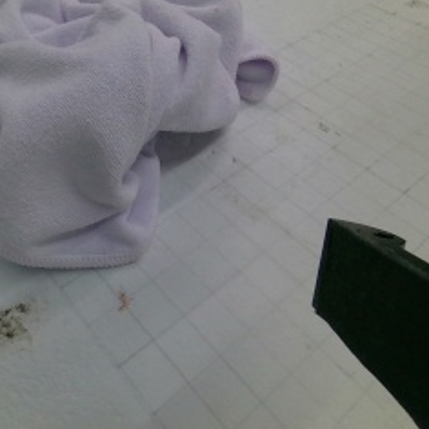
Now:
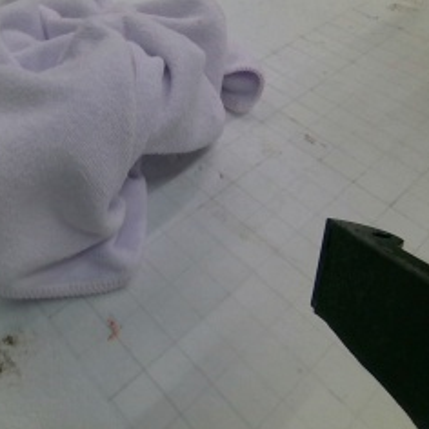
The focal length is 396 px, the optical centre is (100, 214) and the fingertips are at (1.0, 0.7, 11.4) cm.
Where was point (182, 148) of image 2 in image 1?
[197, 127]
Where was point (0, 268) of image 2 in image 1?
[16, 233]
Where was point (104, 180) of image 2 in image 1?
[120, 149]
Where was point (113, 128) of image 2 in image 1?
[130, 98]
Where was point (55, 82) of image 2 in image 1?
[74, 54]
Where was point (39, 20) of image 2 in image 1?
[58, 6]
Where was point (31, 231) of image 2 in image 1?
[47, 199]
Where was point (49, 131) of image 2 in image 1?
[68, 99]
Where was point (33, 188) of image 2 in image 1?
[50, 154]
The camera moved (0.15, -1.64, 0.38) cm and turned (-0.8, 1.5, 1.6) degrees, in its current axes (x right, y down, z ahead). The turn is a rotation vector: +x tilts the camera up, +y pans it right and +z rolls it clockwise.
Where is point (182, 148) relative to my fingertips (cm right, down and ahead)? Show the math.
Same point in image 1: (197, 127)
Lens distortion: small
Without the rotation = (197, 127) rotated by (0.8, -1.5, -1.6) degrees = (184, 119)
Parallax in y = 119 − 148 = -29 px
Pixels from centre = 119 − 214 = -95 px
Depth = (focal length × move down − pixels from centre × move ahead) / parallax = (396 × (-1.64) − (-95) × 0.38) / (-29) = (-649.44 − (-36.1)) / (-29) = -613.34 / (-29) = 21.1 cm
Right of the camera = (x − centre x) × depth / focal length = (182 − 100) × 21.1 / 396 = 4.4 cm
Down from the camera = (y − centre y) × depth / focal length = (148 − 214) × 21.1 / 396 = -3.5 cm
From the fingertips = (right, down, depth) − fingertips = (4.4, -3.5, 21.1) − (1.0, 0.7, 11.4) = (3.4, -4.2, 9.7) cm
Would closing now pinch that exact spot? no
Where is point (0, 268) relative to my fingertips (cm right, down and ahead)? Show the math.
Same point in image 1: (16, 233)
Lens distortion: small
Without the rotation = (16, 233) rotated by (0.8, -1.5, -1.6) degrees = (6, 230)
Parallax in y = 230 − 268 = -38 px
Pixels from centre = 230 − 214 = 16 px
Depth = (focal length × move down − pixels from centre × move ahead) / parallax = (396 × (-1.64) − 16 × 0.38) / (-38) = (-649.44 − 6.08) / (-38) = -655.52 / (-38) = 17.3 cm
Right of the camera = (x − centre x) × depth / focal length = (0 − 100) × 17.3 / 396 = -4.4 cm
Down from the camera = (y − centre y) × depth / focal length = (268 − 214) × 17.3 / 396 = 2.4 cm
From the fingertips = (right, down, depth) − fingertips = (-4.4, 2.4, 17.3) − (1.0, 0.7, 11.4) = (-5.4, 1.7, 5.9) cm
Would closing now pinch that exact spot? no
